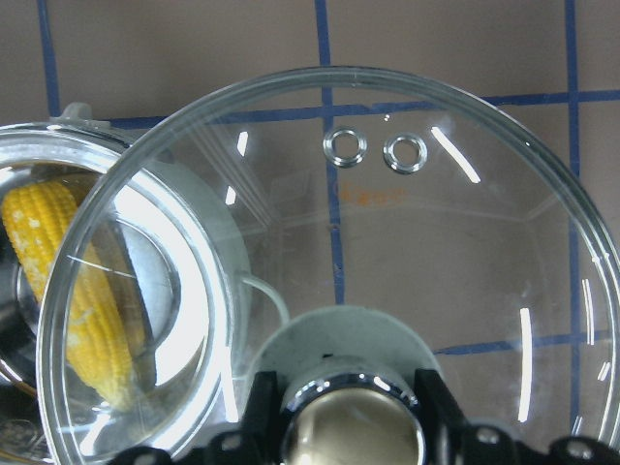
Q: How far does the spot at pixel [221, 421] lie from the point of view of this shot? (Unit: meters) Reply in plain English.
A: Relative to the camera, the spot at pixel [221, 421] sits at a depth of 0.299m.
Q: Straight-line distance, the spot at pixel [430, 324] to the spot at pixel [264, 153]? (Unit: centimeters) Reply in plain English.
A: distance from the spot at pixel [430, 324] to the spot at pixel [264, 153] is roughly 22.4cm
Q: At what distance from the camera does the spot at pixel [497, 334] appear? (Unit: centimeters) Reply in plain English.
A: The z-distance from the camera to the spot at pixel [497, 334] is 44.4cm.
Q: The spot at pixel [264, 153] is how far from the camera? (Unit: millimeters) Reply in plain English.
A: The camera is separated from the spot at pixel [264, 153] by 369mm.
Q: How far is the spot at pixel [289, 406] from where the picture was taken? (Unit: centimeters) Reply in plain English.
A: The camera sees the spot at pixel [289, 406] at a depth of 12.6cm.
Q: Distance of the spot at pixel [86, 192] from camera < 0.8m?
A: yes
